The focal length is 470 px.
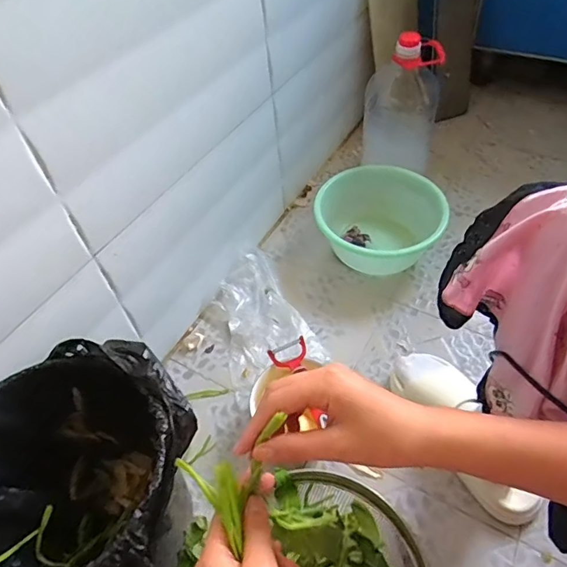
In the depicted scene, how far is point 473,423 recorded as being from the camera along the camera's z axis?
1.043 ft

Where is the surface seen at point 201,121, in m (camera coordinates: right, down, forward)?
(-0.157, -0.311, 0.888)

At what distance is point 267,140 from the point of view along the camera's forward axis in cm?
93.8

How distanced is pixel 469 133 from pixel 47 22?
44.65 inches

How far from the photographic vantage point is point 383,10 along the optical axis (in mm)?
1144

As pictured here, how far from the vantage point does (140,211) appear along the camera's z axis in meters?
0.927

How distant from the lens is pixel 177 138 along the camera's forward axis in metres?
0.900

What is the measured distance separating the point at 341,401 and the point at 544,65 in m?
1.588

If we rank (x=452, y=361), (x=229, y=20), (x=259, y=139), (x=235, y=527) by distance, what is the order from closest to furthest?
(x=235, y=527), (x=229, y=20), (x=452, y=361), (x=259, y=139)

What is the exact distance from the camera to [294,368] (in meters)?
0.747

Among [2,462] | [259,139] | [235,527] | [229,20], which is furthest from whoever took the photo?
[259,139]

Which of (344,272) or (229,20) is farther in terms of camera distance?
(344,272)

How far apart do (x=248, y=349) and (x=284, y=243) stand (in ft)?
0.925

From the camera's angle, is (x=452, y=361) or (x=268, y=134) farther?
(x=268, y=134)

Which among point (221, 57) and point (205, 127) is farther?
point (205, 127)

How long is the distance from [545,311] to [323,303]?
0.561 m

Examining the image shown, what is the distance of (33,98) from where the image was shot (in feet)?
2.588

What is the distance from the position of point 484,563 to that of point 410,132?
874mm

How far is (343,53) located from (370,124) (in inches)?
12.00

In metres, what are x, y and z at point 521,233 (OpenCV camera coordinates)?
(0.211, -0.044, 0.403)

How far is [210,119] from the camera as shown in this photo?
0.885 metres

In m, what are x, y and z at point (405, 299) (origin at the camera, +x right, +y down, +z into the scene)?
(0.246, 0.032, 0.933)

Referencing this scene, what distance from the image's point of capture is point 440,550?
2.125 ft
